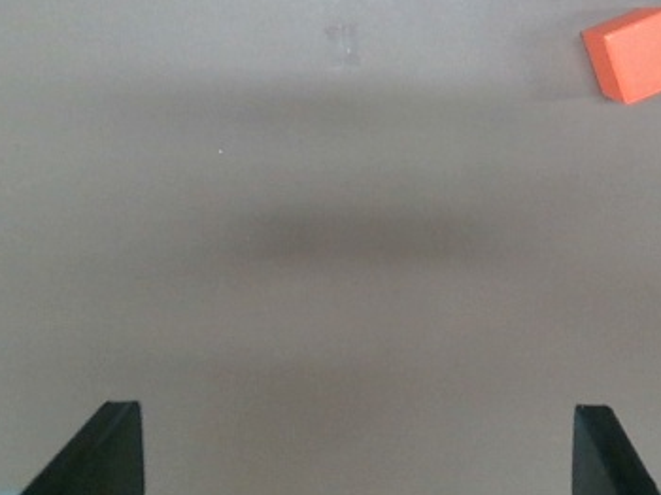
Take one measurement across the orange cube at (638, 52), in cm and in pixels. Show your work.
Actual span ≈ 5.4 cm
Opposite edges: (625, 15), (653, 93)
Span in pixels = √((653 − 625)² + (93 − 15)²) = 83 px
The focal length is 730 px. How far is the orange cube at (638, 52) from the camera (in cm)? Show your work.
Depth = focal length × actual span / span in pixels = 730 × 5.4 / 83 = 47.5 cm
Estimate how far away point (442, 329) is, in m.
0.55
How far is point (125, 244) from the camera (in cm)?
52.4
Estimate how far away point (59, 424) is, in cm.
54.7
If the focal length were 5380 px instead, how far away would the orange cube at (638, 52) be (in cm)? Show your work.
Depth = focal length × actual span / span in pixels = 5380 × 5.4 / 83 = 350.0 cm
